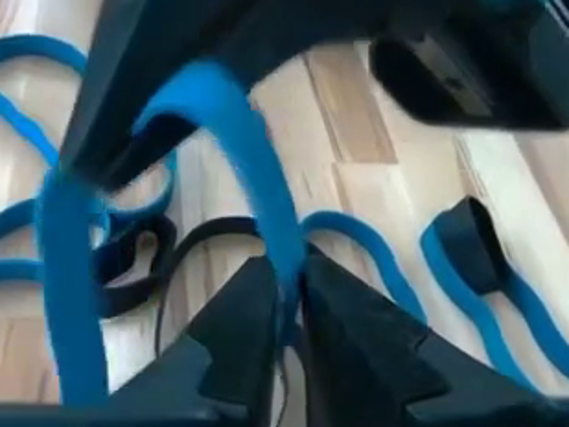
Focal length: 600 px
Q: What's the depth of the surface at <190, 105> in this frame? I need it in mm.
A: approx. 106 millimetres
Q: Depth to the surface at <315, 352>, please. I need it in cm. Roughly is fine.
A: approx. 9 centimetres
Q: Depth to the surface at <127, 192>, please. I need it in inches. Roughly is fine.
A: approx. 12 inches
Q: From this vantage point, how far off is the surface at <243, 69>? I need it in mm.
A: approx. 118 millimetres
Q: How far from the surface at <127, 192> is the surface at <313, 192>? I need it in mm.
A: approx. 102 millimetres
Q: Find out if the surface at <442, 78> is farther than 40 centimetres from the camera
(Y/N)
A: N
